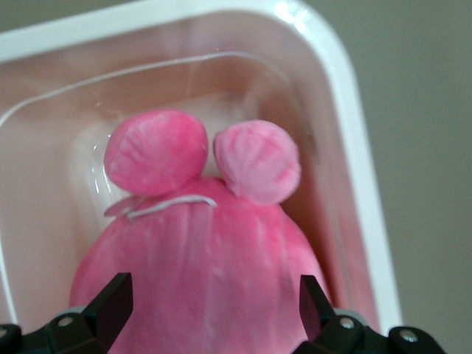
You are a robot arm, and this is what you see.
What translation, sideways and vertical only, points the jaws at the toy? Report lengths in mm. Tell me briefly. 4 mm left and 16 mm up.
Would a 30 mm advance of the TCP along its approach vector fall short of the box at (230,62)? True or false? true
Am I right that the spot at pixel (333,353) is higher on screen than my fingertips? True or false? False.
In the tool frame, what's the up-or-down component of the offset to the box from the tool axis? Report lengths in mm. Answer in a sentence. The box is 140 mm up.
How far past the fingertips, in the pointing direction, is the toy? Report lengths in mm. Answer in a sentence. I'd say 7 mm.
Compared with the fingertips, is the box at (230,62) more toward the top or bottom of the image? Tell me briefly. The box at (230,62) is nearer the top of the image than the fingertips.
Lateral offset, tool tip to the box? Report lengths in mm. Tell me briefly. Close to 6 mm right.
